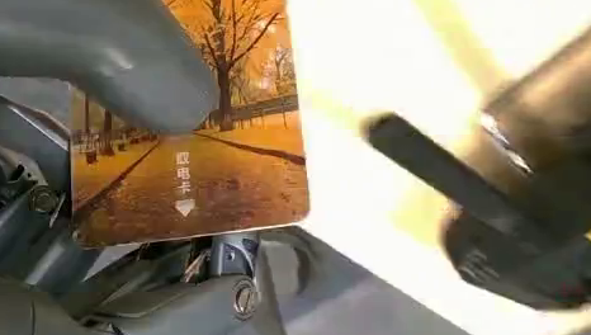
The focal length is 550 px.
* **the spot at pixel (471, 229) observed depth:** 284 millimeters
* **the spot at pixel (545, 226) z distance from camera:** 263 millimeters
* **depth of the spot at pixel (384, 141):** 160 millimeters
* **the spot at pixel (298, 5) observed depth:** 211 millimeters
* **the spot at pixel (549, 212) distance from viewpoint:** 265 millimeters
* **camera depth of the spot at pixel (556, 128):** 297 millimeters
